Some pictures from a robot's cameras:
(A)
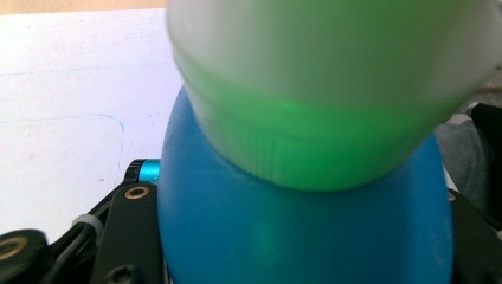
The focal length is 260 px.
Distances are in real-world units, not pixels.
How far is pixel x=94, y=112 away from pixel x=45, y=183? 8.0 cm.
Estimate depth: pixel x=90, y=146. 24.3 cm.
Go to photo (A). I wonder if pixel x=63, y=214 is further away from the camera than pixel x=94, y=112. No.
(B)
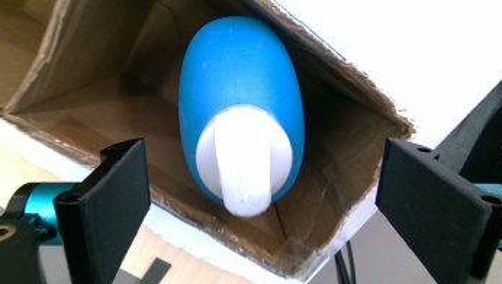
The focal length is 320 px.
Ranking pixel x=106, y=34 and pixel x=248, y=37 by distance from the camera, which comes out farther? Pixel x=106, y=34.
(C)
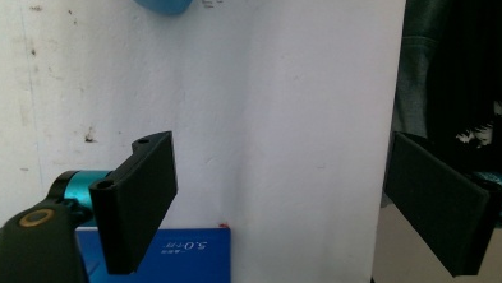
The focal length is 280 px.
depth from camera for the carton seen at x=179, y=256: 20.6 cm.
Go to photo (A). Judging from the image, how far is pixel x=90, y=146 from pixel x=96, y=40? 16.4 cm.
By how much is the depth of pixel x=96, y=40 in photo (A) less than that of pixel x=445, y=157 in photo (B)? 11.1 cm.
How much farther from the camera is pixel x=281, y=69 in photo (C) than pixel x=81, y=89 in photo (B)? 4.1 cm.
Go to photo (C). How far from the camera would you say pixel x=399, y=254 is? 105.9 cm.
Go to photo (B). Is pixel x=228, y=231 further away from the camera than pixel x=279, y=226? No.
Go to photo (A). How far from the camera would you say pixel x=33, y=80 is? 28.8 cm.
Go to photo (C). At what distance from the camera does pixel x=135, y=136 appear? 23.1 cm.
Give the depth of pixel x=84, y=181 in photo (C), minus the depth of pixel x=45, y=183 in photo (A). -14.3 cm.
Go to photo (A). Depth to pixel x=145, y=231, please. 6.4 cm.
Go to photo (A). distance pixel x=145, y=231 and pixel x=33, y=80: 32.7 cm.
